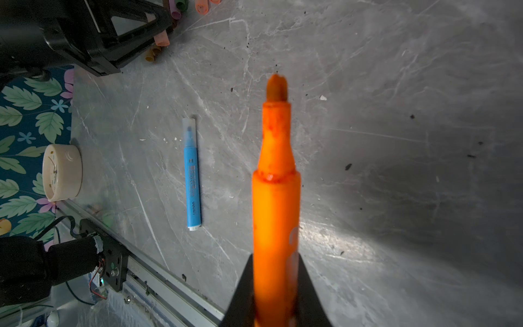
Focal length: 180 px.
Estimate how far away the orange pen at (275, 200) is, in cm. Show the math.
Actual span ≈ 1.4 cm
Edges: (252, 200), (299, 200)
Span in the image = 299 - 252 = 47 px
Depth = focal length · actual span / span in the image = 180 · 1.4 / 47 = 5.4 cm
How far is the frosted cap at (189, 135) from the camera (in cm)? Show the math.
Actual span ≈ 3.6 cm
Edges: (188, 118), (190, 147)
Span in the image = √((190 - 188)² + (147 - 118)²) = 29 px
Depth = focal length · actual span / span in the image = 180 · 3.6 / 29 = 22.3 cm
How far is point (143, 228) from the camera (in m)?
0.304
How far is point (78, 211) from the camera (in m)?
0.445
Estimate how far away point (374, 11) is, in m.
0.145
